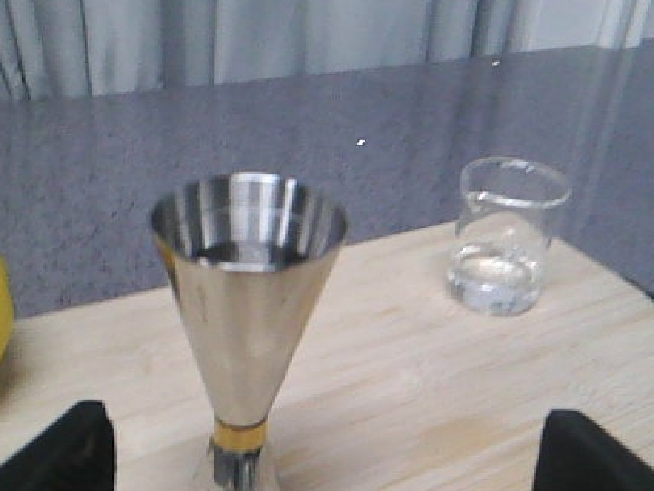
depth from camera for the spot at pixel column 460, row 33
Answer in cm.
82.2 centimeters
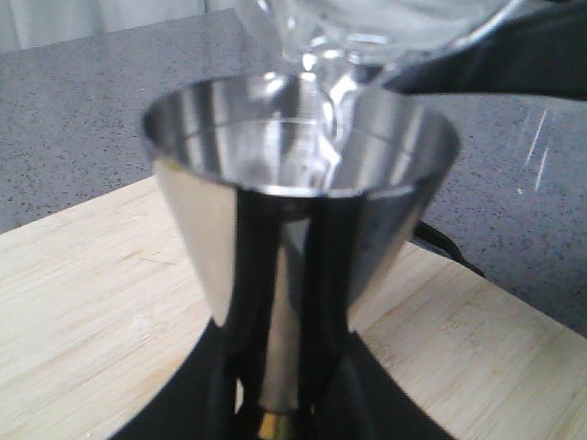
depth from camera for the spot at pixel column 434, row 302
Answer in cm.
26.5 centimeters
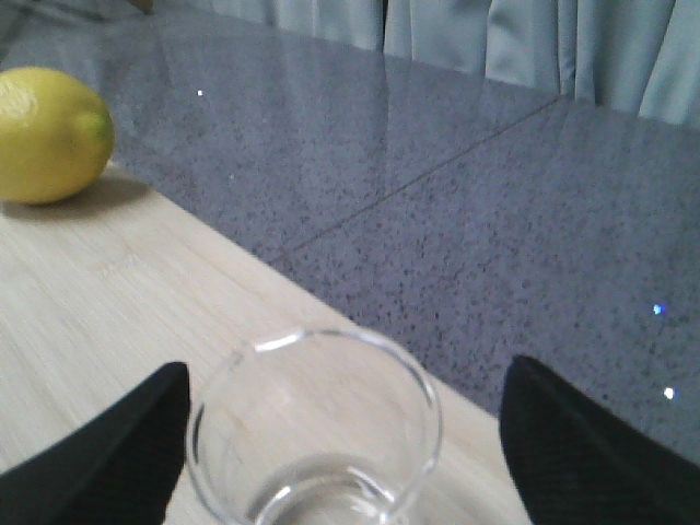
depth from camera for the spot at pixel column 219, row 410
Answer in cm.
17.1 centimeters
